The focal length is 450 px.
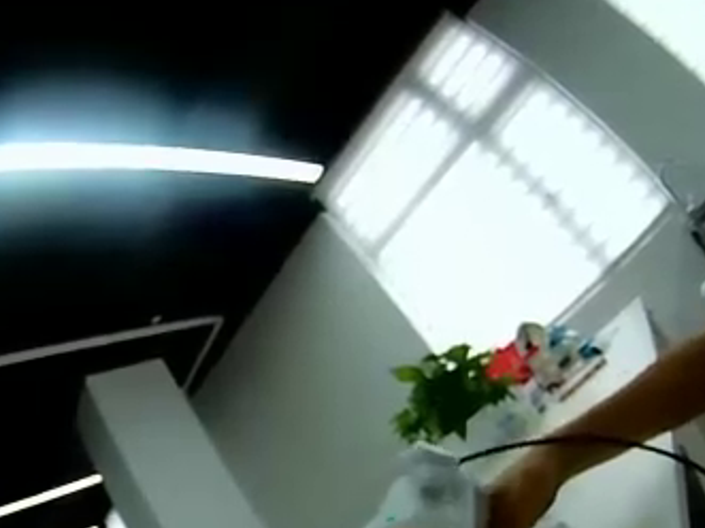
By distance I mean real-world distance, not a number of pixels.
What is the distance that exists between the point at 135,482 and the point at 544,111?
11.299 ft

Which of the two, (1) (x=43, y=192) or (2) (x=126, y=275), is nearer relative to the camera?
(1) (x=43, y=192)

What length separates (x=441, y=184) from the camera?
2.78 meters

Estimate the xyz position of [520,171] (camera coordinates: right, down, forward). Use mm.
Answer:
(990, -560, 2484)

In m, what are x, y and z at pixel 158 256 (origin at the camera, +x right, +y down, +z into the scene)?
(-1.306, -0.077, 2.877)

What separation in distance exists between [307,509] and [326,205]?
2427 millimetres

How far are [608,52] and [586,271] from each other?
1.27 m

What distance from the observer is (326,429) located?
125.08 inches

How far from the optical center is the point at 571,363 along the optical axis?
1502 millimetres

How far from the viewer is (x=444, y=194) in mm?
2770

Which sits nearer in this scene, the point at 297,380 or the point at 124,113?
the point at 124,113

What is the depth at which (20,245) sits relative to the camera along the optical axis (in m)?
2.07

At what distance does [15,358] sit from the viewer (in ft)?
7.28

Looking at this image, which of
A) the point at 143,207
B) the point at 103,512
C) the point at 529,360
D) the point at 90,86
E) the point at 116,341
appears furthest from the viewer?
the point at 103,512

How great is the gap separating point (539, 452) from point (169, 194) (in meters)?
2.68

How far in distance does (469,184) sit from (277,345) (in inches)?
74.38

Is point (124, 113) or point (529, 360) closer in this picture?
point (529, 360)

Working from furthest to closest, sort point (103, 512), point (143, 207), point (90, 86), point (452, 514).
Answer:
point (103, 512), point (143, 207), point (90, 86), point (452, 514)

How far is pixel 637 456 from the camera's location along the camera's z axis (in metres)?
0.41

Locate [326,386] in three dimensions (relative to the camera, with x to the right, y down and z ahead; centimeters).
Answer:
(-17.5, 88.2, 317.7)

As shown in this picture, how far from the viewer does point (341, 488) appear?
3.10 m

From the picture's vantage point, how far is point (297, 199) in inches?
131.62

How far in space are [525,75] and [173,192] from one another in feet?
7.40
